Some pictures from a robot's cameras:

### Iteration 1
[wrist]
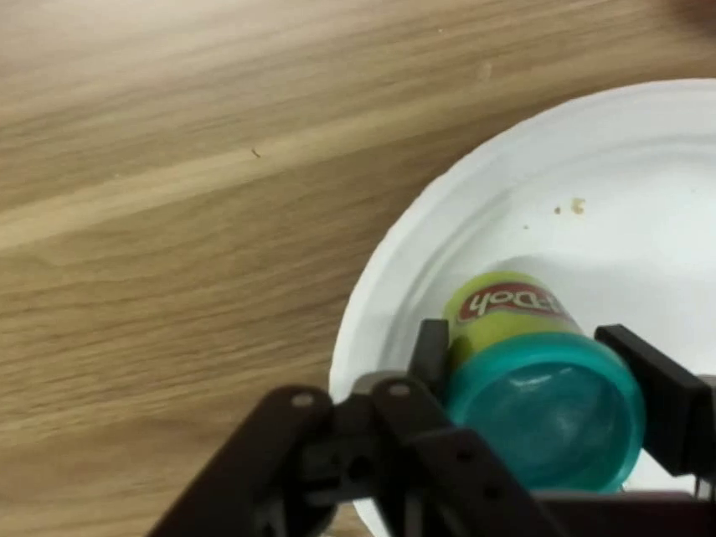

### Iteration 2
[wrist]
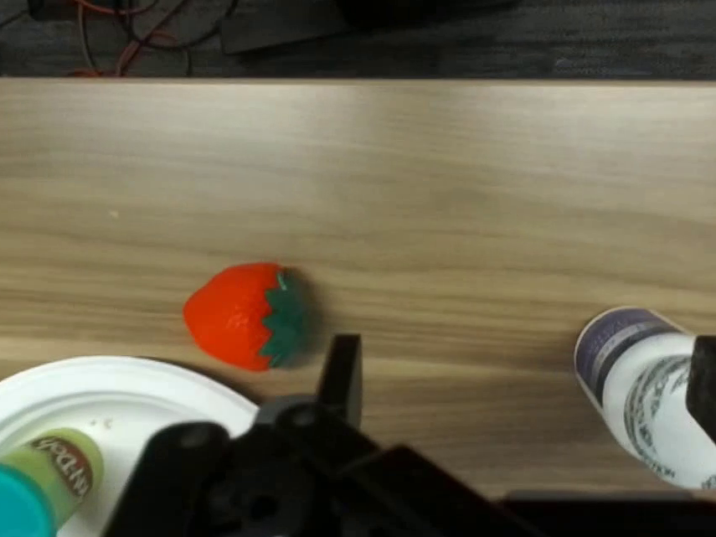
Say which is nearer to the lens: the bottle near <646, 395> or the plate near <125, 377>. bottle
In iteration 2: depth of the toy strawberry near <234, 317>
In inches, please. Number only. 9.6
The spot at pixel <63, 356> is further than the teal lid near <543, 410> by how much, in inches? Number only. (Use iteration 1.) 3.4
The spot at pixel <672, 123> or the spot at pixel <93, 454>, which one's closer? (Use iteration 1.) spot at pixel <672, 123>
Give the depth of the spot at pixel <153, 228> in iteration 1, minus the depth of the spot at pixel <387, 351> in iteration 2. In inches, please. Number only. -2.7
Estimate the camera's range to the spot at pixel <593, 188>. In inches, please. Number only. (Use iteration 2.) 10.1
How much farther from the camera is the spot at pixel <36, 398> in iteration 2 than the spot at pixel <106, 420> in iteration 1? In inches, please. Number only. 1.7
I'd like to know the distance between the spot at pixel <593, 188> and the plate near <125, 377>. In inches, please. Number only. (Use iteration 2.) 8.7
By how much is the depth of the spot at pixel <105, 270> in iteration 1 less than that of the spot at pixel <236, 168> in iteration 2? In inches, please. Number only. 2.4
